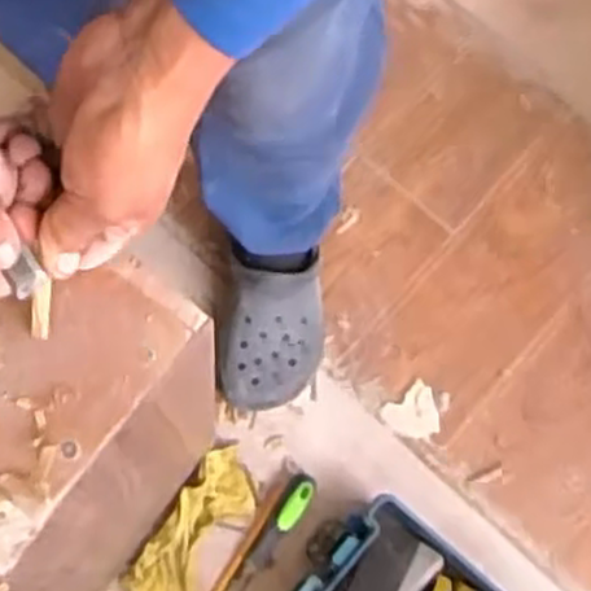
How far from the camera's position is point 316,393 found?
1143mm

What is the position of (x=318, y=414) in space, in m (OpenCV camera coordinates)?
(0.024, 0.129, 1.139)

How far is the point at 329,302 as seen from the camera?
3.869 feet

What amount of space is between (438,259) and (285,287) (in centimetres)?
20.9

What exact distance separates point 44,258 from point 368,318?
72.1cm

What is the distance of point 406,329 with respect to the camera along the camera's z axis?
1178 mm

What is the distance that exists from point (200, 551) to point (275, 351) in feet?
0.725

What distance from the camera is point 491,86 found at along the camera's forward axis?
1.262 m

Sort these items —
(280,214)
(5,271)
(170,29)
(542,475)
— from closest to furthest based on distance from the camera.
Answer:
1. (170,29)
2. (5,271)
3. (280,214)
4. (542,475)

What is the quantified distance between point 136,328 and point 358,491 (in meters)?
0.635

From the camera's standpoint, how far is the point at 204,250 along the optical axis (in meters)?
1.149

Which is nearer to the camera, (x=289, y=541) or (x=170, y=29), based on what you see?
(x=170, y=29)

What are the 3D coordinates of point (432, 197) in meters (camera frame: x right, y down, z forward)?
(0.161, -0.117, 1.216)

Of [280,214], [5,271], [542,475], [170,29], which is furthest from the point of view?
[542,475]

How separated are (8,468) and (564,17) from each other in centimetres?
102.8

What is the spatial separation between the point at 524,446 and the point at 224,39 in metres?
0.832

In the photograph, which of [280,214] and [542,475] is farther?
[542,475]

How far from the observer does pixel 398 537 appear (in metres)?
1.073

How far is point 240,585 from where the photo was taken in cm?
108.2

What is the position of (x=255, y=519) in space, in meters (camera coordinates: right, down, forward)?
(-0.043, 0.236, 1.102)

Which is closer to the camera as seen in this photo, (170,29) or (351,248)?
(170,29)

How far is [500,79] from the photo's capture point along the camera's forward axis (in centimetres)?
126.6

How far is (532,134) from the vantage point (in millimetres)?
1251
